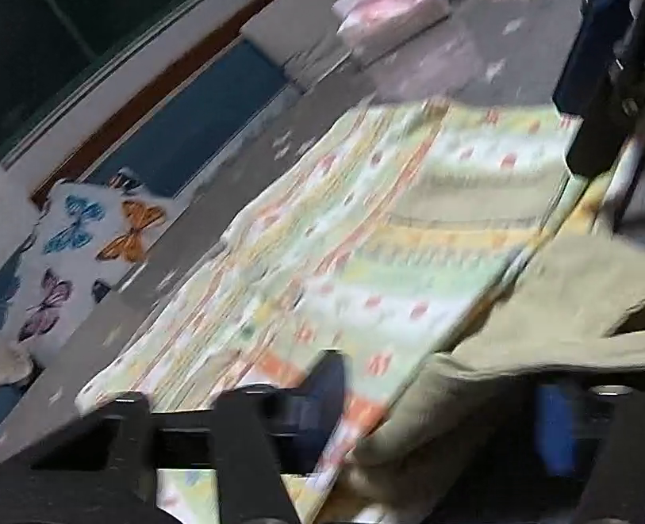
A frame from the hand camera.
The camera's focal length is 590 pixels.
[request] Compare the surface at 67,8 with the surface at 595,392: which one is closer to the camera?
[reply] The surface at 595,392, it seems.
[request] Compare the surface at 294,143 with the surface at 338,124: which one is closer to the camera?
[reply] The surface at 338,124, it seems.
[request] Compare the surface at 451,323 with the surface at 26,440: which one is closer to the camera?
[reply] The surface at 451,323, it seems.
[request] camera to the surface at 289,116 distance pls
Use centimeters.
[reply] Estimated at 68.6 cm.
